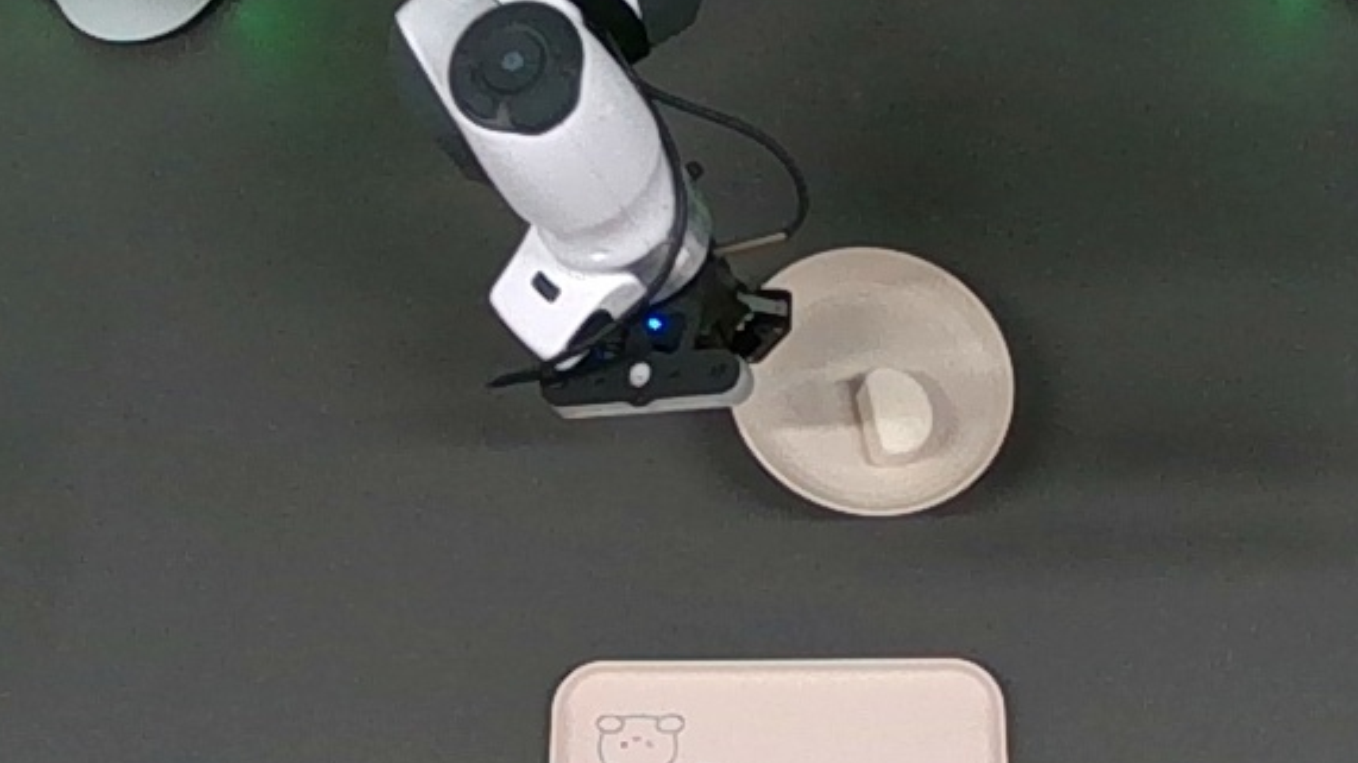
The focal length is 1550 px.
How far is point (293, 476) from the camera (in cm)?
113.0
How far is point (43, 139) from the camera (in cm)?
123.9
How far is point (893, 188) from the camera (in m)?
1.19
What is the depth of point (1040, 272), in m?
1.16
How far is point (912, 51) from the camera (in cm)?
122.6
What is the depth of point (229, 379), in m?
1.16
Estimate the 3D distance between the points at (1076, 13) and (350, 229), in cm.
59.8
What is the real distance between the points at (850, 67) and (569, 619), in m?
0.49
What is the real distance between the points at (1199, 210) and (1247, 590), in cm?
29.8
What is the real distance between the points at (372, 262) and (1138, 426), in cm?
58.6
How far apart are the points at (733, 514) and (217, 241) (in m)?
0.46
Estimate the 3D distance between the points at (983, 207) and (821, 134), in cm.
13.8
